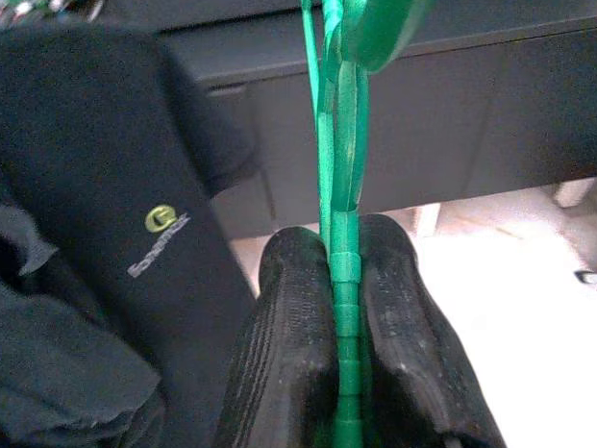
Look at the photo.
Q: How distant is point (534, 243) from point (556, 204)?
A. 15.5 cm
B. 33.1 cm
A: A. 15.5 cm
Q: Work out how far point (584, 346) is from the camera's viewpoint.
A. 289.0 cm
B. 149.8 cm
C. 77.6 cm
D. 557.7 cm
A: C. 77.6 cm
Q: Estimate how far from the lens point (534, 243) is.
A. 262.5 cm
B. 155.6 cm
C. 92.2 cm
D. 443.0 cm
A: C. 92.2 cm
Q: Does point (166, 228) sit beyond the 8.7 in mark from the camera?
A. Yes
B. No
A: A. Yes
